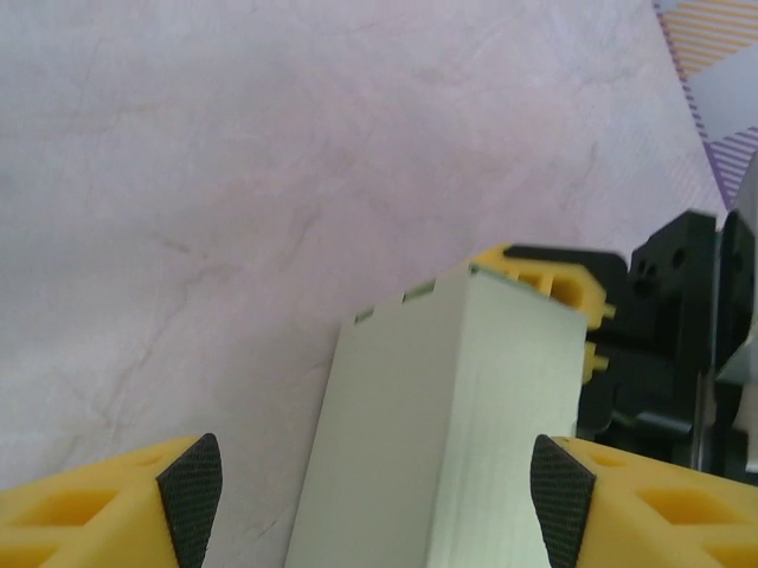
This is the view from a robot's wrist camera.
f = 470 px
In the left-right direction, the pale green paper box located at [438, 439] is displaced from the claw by 1.6 cm right.
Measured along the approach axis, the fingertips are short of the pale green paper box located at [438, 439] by 1.8 cm.
